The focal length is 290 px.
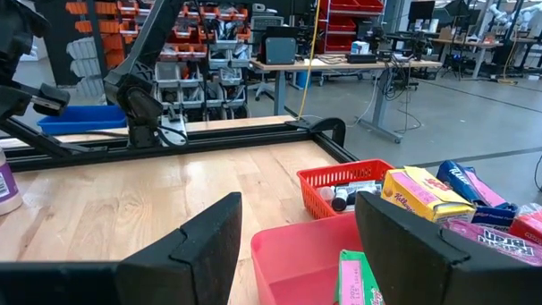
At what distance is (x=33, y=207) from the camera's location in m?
0.411

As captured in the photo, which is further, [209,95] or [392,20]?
[392,20]

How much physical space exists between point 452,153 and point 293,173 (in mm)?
2667

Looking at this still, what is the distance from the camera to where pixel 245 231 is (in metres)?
0.385

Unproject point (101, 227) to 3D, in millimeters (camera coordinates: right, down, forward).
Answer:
(-225, 100, 380)

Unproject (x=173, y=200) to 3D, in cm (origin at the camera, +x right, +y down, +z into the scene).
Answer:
(-14.9, 7.4, 44.2)

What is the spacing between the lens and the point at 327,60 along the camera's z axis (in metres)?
2.465

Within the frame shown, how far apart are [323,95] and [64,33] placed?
134.67 inches

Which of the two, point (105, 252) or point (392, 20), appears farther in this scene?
point (392, 20)

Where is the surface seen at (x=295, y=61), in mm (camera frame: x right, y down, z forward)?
(193, -714, 2265)

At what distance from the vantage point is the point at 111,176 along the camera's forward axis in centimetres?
49.8

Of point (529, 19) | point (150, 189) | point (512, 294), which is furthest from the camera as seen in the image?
point (529, 19)

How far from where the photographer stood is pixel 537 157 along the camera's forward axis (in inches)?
102.51

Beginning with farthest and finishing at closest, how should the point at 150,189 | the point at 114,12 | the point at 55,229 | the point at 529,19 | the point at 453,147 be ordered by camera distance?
1. the point at 529,19
2. the point at 453,147
3. the point at 114,12
4. the point at 150,189
5. the point at 55,229

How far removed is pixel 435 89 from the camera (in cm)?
487.9

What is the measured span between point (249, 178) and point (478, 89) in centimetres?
586.3

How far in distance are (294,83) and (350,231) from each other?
443.1 cm

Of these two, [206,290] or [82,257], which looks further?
[82,257]

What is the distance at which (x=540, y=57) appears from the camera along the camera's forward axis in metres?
5.422

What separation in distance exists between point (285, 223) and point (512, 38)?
6.704 metres

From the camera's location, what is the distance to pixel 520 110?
3.946 metres

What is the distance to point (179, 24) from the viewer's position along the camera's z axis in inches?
77.44

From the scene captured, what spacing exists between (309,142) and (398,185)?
1.279 feet
